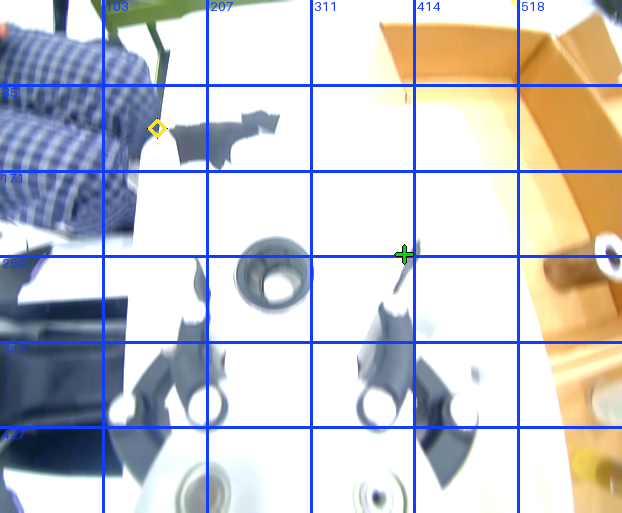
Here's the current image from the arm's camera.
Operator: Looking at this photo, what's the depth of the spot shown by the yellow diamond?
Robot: 20 inches from the camera.
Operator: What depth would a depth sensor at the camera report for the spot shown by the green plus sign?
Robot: The spot shown by the green plus sign sits about 8 inches away.
